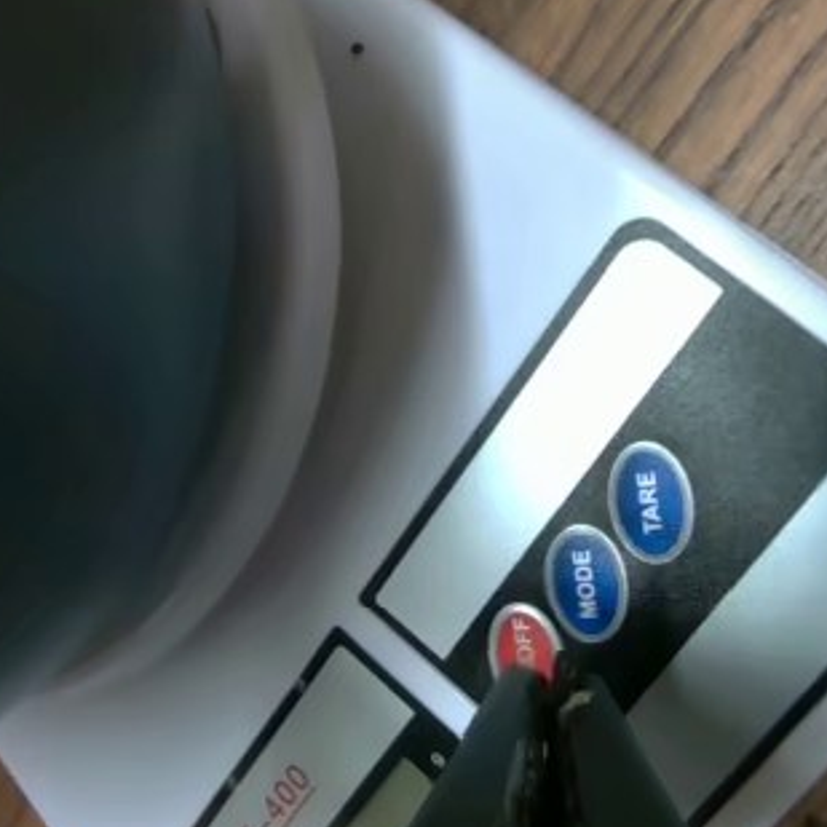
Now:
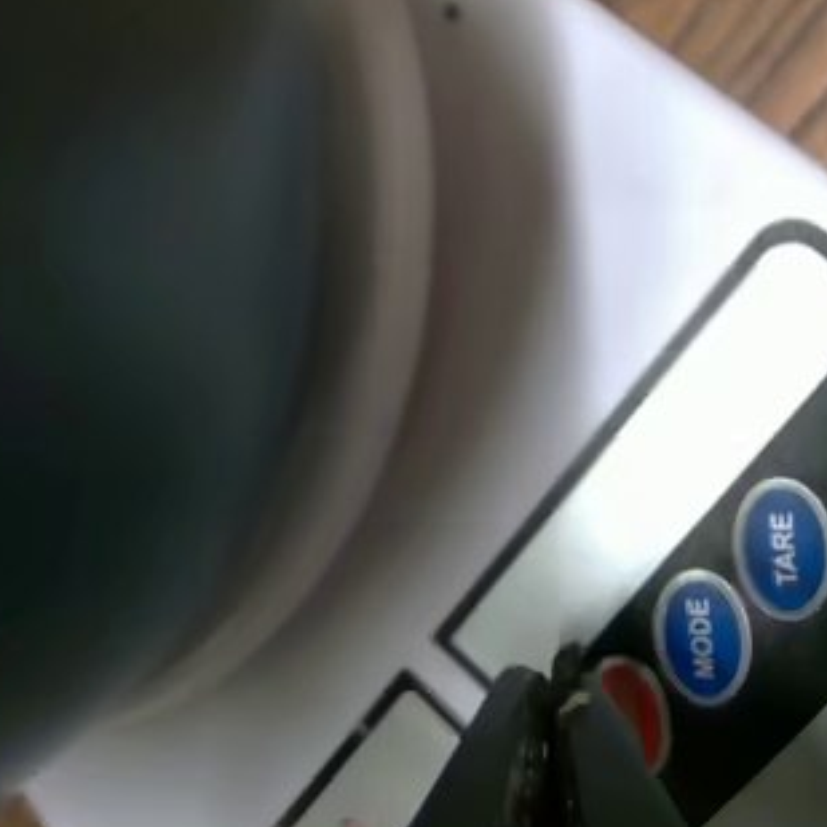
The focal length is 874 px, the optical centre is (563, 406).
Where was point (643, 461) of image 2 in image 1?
[530, 433]
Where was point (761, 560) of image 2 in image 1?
[631, 514]
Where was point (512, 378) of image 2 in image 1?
[417, 366]
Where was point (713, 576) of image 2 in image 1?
[592, 530]
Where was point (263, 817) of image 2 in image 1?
[217, 770]
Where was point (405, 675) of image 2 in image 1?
[336, 633]
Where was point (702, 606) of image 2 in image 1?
[584, 556]
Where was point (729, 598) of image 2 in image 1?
[607, 547]
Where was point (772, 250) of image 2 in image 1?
[627, 246]
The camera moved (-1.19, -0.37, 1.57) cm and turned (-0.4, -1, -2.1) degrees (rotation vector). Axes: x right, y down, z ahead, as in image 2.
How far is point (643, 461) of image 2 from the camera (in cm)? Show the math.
In image 1: (530, 433)
Lens distortion: small
Corrected for the turn = (530, 433) rotated by (0.4, 1, 2.1) degrees = (544, 426)
Disparity in x = 544 - 643 = -99 px
Pixels from centre = 544 - 563 = -19 px
Depth = (focal length × move right - pixels from centre × move ahead) / disparity = (874 × (-1.19) - (-19) × 1.57) / (-99) = (-1040.06 - (-29.83)) / (-99) = -1010.23 / (-99) = 10.2 cm
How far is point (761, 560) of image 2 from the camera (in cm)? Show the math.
In image 1: (631, 514)
Lens distortion: small
Corrected for the turn = (631, 514) rotated by (0.4, 1, 2.1) degrees = (642, 511)
Disparity in x = 642 - 761 = -119 px
Pixels from centre = 642 - 563 = 79 px
Depth = (focal length × move right - pixels from centre × move ahead) / disparity = (874 × (-1.19) - 79 × 1.57) / (-119) = (-1040.06 - 124.03) / (-119) = -1164.09 / (-119) = 9.8 cm
